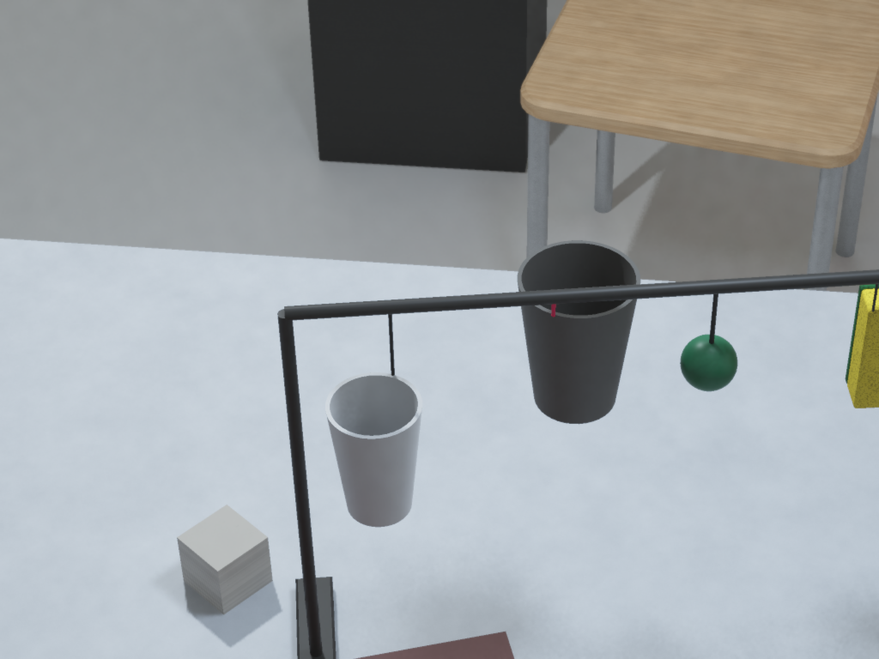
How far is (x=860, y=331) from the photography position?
4.539 feet

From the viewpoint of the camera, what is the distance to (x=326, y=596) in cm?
159.1

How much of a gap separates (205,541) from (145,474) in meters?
0.155

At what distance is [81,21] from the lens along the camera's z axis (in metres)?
3.567

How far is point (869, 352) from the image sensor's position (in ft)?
4.526

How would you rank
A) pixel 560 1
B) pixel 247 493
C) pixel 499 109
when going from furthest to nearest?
pixel 560 1 > pixel 499 109 > pixel 247 493

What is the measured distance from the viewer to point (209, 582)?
1587 mm

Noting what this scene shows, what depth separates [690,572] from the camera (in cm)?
162.2

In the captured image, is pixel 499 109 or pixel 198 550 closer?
pixel 198 550

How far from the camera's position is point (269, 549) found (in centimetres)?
159.9

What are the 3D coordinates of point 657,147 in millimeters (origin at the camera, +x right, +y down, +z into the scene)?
(355, -298, 3239)

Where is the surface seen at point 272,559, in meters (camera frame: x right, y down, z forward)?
(-0.138, 0.190, 1.642)

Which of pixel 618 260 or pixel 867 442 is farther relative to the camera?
pixel 867 442

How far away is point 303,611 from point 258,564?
0.055 meters

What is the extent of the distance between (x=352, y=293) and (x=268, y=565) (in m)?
0.374

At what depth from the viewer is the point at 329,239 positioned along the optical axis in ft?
10.073

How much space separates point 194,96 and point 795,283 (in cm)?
218.0
